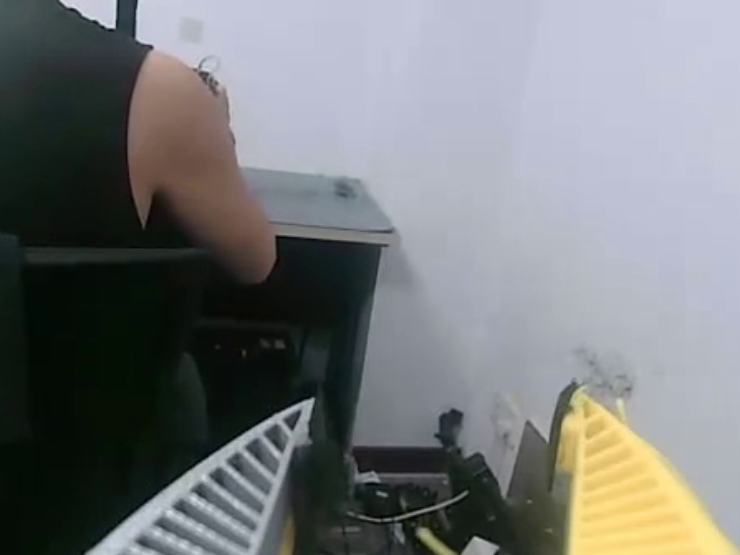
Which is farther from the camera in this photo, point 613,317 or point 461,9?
point 461,9

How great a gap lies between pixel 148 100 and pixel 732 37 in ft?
2.57

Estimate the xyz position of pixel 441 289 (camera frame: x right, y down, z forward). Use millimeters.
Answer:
(179, 29, 1884)

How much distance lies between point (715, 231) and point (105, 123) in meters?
0.79

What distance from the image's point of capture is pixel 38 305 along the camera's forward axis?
648mm

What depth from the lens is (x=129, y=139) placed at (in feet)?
2.33

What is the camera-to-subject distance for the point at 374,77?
1770mm

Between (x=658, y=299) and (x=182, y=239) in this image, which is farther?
(x=658, y=299)

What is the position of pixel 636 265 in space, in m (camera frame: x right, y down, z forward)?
(0.433, -0.019, 1.207)

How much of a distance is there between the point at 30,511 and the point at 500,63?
4.512ft

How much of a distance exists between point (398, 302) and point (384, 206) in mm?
250

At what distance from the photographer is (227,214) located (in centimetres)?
81.3

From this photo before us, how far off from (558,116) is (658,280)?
0.49 m

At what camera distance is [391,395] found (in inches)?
78.29

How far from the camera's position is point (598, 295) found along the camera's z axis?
1319mm

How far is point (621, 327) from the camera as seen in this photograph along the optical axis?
124.0cm

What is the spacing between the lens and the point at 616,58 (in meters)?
1.31

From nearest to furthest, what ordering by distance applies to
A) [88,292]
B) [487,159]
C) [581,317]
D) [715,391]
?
[88,292] < [715,391] < [581,317] < [487,159]

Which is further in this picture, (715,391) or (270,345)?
(270,345)

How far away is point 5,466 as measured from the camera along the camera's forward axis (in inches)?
25.76

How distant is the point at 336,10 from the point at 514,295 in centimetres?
76.6

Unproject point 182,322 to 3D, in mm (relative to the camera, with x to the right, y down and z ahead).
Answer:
(-186, 44, 758)

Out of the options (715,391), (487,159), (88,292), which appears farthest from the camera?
(487,159)
